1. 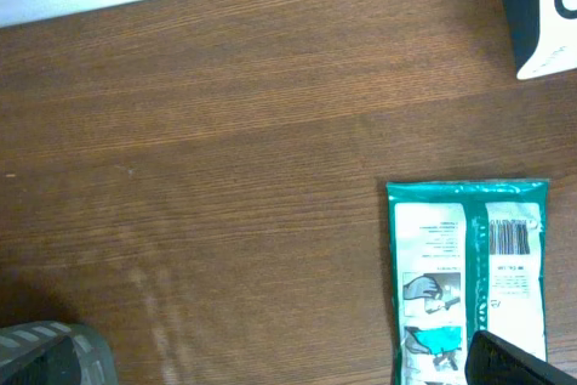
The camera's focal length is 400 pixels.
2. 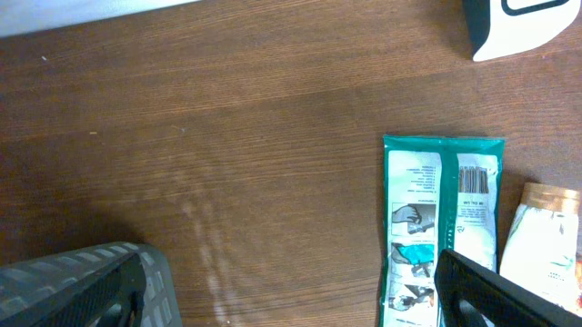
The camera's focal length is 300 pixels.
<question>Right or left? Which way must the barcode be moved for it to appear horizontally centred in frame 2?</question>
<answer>left</answer>
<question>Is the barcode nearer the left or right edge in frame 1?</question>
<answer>right</answer>
